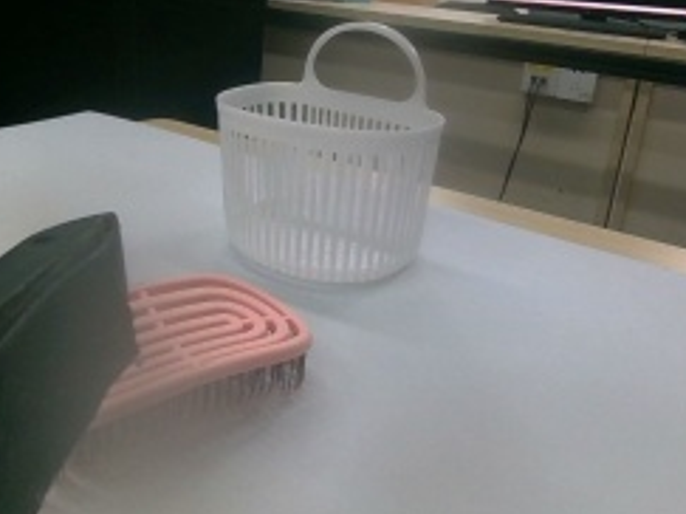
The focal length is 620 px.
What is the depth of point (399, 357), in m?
0.291
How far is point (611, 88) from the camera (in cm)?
141.5
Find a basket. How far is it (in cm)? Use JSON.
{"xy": [328, 151], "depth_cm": 32.0}
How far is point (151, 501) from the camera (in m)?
0.205
